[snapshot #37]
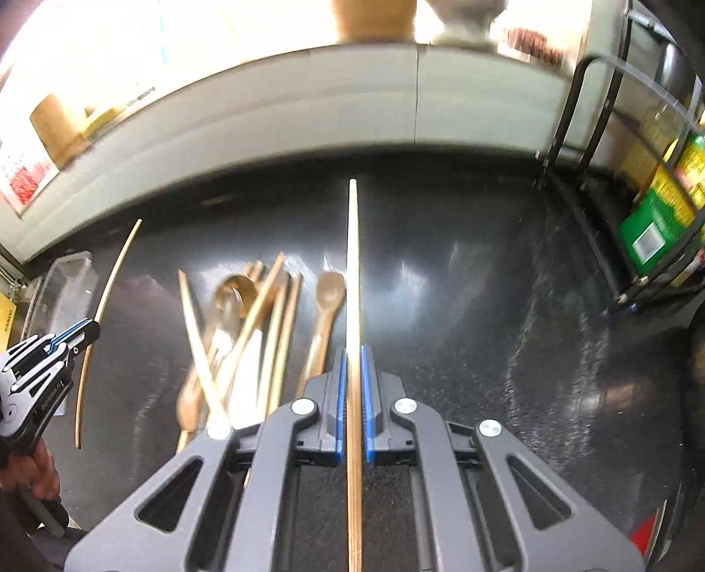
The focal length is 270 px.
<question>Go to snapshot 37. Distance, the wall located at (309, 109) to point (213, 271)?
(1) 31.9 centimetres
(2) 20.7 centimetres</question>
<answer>2</answer>
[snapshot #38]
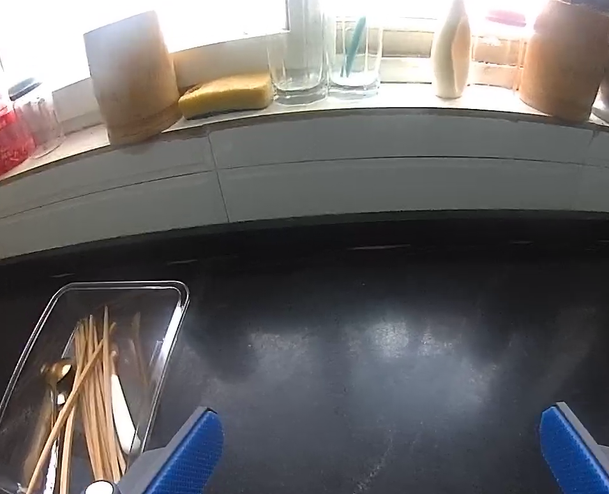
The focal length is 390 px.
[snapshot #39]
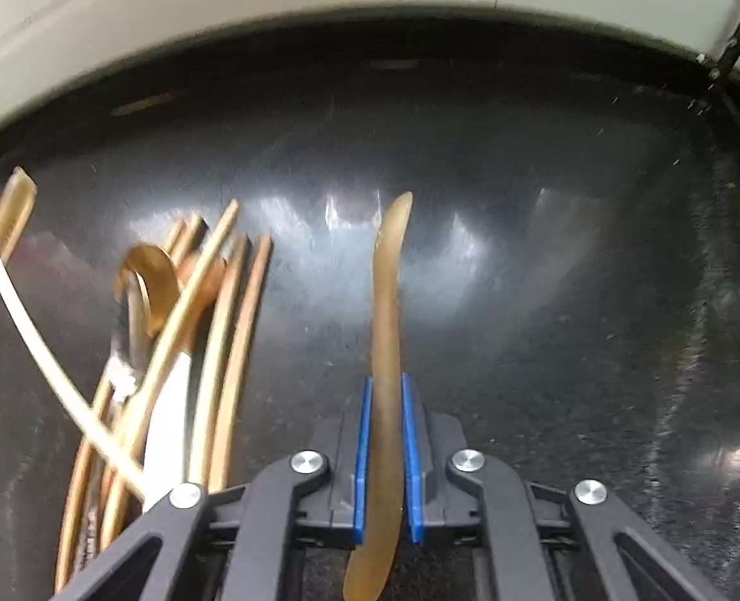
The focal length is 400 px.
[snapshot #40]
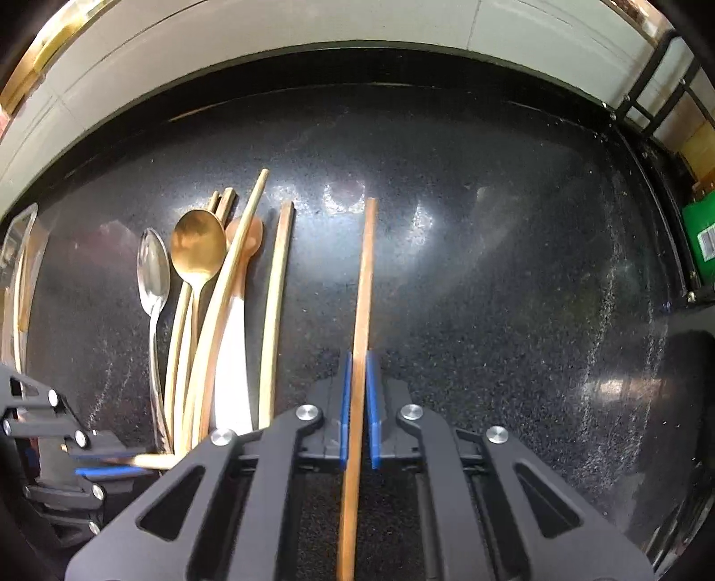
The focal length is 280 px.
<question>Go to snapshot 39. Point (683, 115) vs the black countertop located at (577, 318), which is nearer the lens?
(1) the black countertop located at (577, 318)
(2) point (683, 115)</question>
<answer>1</answer>
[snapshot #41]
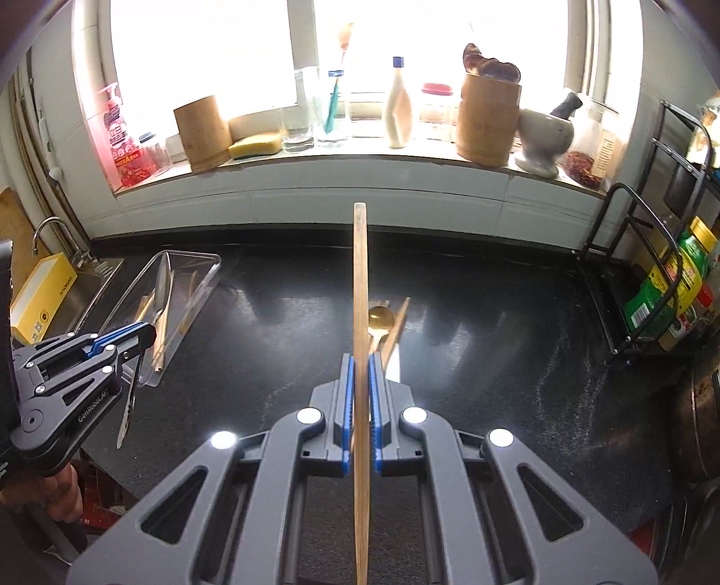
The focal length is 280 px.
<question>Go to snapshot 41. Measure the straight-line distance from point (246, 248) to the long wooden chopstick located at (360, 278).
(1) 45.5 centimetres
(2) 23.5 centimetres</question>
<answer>1</answer>
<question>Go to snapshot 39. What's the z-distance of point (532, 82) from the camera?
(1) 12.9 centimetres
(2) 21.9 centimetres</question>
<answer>2</answer>
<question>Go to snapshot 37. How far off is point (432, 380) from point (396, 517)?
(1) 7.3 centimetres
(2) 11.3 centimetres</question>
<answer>2</answer>
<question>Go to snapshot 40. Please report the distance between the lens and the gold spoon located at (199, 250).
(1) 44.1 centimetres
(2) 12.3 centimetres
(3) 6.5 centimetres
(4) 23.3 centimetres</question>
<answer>2</answer>
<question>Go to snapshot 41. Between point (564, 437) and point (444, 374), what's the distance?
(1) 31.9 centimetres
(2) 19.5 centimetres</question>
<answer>2</answer>
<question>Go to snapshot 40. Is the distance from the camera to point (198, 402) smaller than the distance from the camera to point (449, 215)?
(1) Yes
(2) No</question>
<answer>1</answer>
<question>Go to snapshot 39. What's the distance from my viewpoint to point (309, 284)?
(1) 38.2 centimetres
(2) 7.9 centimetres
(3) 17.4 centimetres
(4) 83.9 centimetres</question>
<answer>3</answer>
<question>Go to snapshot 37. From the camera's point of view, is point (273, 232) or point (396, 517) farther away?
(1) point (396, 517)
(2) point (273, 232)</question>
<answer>2</answer>
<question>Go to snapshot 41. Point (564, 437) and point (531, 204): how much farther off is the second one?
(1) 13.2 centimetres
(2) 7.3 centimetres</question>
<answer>1</answer>
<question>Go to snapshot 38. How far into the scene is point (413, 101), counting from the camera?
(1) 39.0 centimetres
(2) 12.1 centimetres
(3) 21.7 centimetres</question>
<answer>1</answer>
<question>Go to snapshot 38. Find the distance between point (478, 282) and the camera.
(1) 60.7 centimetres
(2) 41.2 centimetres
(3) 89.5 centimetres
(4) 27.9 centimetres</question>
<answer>2</answer>
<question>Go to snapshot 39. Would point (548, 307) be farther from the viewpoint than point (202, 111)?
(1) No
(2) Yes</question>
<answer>1</answer>
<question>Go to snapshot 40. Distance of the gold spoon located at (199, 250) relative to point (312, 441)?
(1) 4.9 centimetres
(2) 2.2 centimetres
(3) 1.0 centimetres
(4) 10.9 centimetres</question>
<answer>4</answer>
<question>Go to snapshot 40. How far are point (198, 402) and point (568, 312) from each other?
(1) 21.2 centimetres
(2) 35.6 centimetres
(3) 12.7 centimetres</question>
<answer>1</answer>
